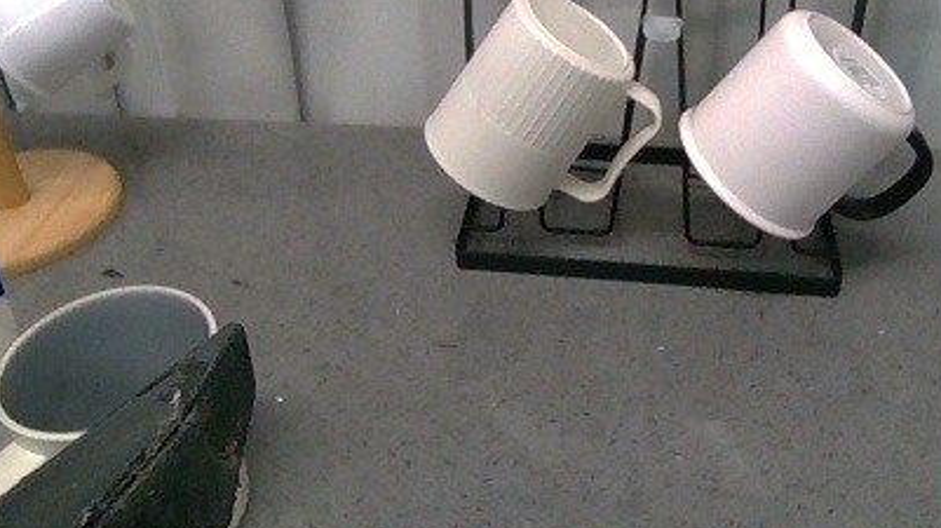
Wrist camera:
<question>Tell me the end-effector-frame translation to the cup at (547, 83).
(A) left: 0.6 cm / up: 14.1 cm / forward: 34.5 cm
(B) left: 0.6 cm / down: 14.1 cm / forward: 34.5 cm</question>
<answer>B</answer>
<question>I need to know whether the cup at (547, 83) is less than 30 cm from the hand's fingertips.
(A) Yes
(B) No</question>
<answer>B</answer>
